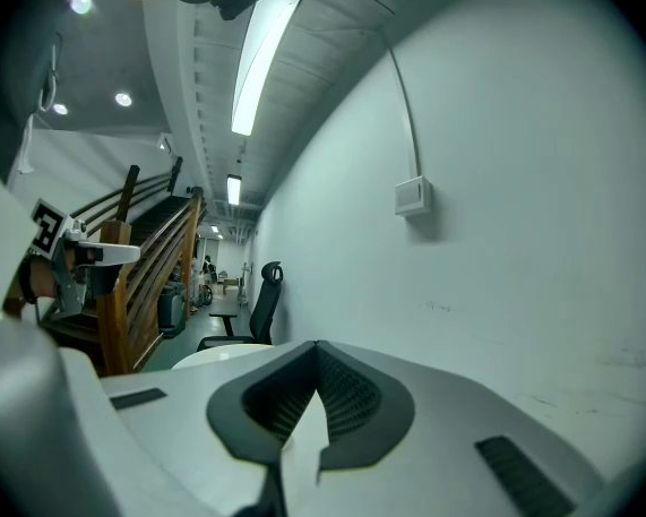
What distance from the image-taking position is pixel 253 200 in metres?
3.383

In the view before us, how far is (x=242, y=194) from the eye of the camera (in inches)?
128.13

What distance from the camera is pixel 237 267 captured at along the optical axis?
384.7 cm

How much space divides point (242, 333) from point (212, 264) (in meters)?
1.985

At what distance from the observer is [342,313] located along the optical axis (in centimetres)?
64.8

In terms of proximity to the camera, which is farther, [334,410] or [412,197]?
[412,197]

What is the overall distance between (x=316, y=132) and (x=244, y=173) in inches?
75.54

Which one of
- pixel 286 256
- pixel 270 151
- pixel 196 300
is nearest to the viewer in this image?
pixel 286 256

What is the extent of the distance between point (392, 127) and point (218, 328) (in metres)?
3.128

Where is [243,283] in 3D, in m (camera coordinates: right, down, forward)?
(-1.876, 0.587, 3.808)

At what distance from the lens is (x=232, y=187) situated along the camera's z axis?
233.3 centimetres

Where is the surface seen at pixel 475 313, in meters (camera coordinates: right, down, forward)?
(0.299, 0.107, 0.260)

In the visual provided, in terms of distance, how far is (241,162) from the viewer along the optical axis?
7.192 feet

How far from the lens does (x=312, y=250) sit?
3.137 feet

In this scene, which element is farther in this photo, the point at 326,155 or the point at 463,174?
the point at 326,155

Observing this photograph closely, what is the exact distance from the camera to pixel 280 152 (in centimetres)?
197.0

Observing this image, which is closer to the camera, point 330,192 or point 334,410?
point 334,410

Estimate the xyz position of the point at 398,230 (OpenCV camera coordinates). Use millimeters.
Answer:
(214, -81, 459)

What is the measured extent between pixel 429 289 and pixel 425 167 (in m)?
0.314

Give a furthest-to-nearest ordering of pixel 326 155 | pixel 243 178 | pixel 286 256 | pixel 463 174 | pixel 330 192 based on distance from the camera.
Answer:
pixel 243 178
pixel 286 256
pixel 326 155
pixel 330 192
pixel 463 174

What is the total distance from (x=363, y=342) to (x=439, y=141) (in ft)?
2.064

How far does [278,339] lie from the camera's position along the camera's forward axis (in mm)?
1384

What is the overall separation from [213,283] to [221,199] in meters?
1.881
